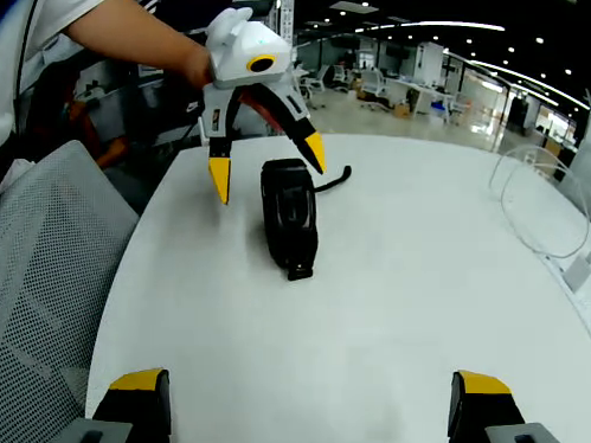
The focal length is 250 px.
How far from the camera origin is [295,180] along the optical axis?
8.73 inches

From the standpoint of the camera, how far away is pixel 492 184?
406 millimetres

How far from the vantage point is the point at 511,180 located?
43.7cm

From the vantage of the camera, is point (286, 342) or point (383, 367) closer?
point (383, 367)

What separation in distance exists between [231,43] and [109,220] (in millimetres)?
264

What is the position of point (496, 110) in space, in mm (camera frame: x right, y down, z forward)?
(4090, -2494, 3603)

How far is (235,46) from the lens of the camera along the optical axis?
182 millimetres

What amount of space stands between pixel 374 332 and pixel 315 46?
571.1 cm

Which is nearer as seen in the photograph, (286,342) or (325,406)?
(325,406)

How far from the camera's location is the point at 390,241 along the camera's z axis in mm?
266

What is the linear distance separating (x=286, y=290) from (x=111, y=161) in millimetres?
1032

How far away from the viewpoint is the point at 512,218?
0.305 m

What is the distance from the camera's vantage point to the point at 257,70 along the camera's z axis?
8.46 inches

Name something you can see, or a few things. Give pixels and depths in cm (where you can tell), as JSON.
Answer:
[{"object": "mesh office chair", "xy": [12, 291]}, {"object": "tape measure", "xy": [290, 216], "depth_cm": 21.6}]

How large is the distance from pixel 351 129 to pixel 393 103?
1736 mm

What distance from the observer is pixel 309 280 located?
0.228 metres

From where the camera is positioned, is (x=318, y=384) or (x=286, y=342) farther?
(x=286, y=342)

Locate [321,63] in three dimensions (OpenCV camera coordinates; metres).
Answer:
(0.498, -3.475, 4.674)
